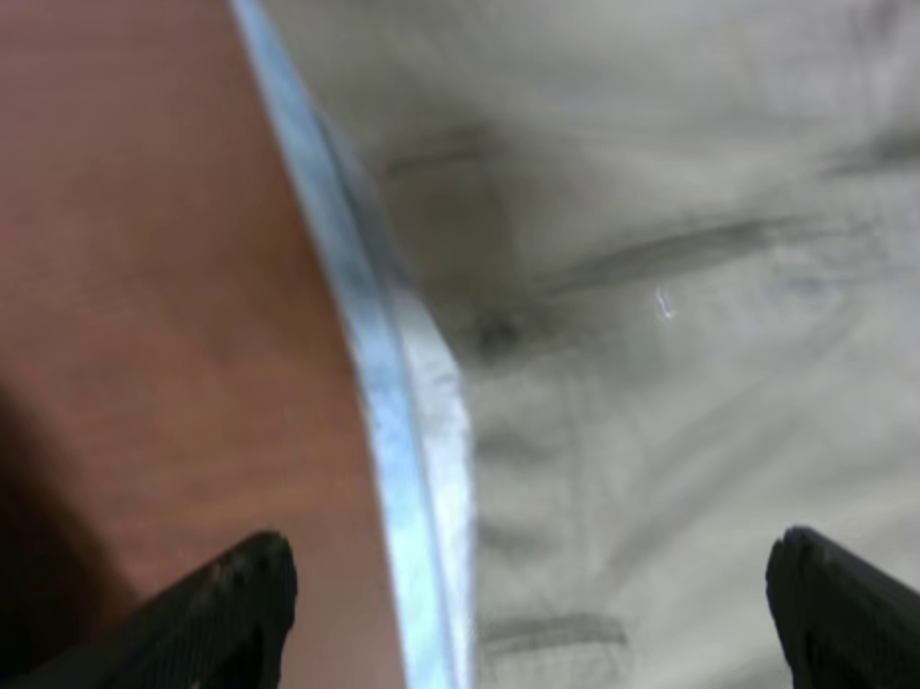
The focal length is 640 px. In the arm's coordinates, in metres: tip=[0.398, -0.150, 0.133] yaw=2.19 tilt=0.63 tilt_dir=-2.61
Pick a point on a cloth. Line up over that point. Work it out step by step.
Cloth: at (770, 202)
Spot straight below the gripper: (504, 494)
Offset right in the picture ≈ 0.107 m
Offset up in the picture ≈ 0.117 m
Picture right, in the arm's axes = (cos(yaw), sin(yaw)) = (cos(2.19), sin(2.19)) = (-0.580, 0.814)
Picture up, in the arm's axes = (-sin(yaw), cos(yaw)) = (-0.814, -0.580)
Move = offset right · picture right + offset up · picture up = 0.107 · (-0.580, 0.814) + 0.117 · (-0.814, -0.580) = (-0.157, 0.019) m
Target = tip + move = (0.398, -0.150) + (-0.157, 0.019) = (0.241, -0.131) m
Length of the move = √((-0.157)² + 0.019²) = 0.158 m
Already lined up (within 0.02 m)? 0.158 ≥ 0.02, so no
